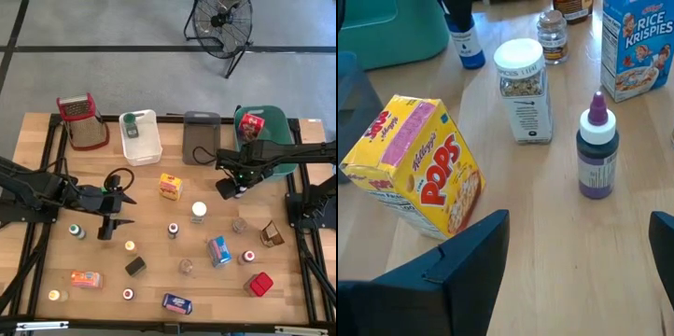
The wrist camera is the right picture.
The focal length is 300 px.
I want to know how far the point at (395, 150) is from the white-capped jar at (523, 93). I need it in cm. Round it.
That's roughly 13 cm.
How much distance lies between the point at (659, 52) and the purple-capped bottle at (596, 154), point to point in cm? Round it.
Roughly 17 cm in a straight line.
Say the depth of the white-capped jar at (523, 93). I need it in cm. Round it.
Approximately 29 cm.
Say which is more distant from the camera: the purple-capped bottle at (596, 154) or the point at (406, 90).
The farther one is the point at (406, 90).
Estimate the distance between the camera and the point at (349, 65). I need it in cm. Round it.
I'd estimate 39 cm.
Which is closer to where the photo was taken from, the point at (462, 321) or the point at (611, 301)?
The point at (462, 321) is nearer.
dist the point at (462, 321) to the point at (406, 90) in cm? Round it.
43 cm or so.
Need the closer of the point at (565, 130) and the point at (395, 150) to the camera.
The point at (395, 150), it seems.
